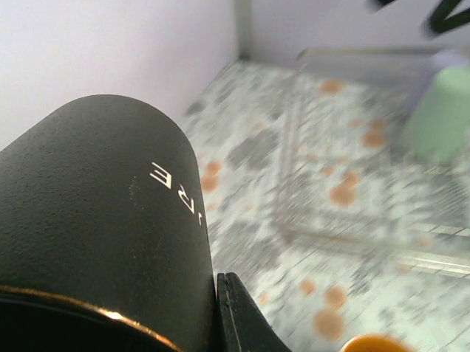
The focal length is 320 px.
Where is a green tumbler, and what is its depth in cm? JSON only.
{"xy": [432, 138], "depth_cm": 49.8}
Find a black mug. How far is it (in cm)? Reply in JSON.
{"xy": [56, 259], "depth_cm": 5.5}
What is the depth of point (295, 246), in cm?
50.8
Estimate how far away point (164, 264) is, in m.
0.070
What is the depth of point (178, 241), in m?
0.079
